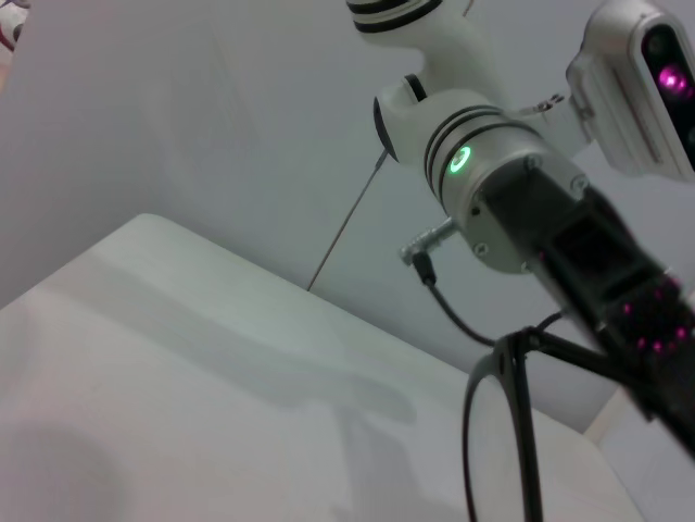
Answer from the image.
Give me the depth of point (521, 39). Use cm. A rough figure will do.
~65 cm
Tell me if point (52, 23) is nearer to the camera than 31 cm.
No
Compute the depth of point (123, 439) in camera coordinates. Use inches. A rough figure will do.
~15 in
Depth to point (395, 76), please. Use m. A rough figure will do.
~0.67 m
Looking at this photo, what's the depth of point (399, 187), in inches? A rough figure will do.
~28 in
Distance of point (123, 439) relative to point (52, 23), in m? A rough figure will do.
~0.47 m
